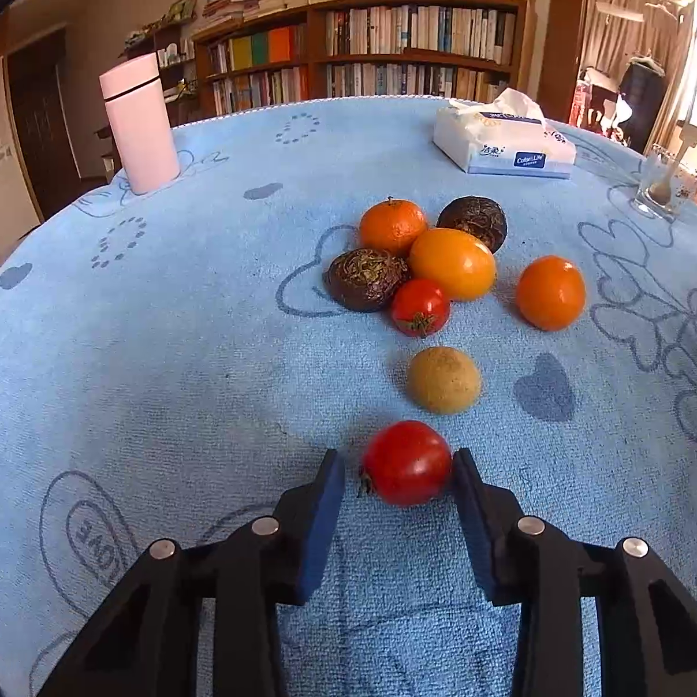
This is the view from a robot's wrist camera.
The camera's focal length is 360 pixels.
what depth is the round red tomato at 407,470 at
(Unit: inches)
approximately 4.2 inches
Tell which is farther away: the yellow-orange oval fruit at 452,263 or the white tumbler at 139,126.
the white tumbler
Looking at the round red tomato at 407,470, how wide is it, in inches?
approximately 1.1 inches
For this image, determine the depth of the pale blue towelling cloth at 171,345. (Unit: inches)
approximately 6.1 inches
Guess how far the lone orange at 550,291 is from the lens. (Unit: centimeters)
approximately 15.7 centimeters
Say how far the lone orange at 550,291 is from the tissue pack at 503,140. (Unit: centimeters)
approximately 19.6 centimeters
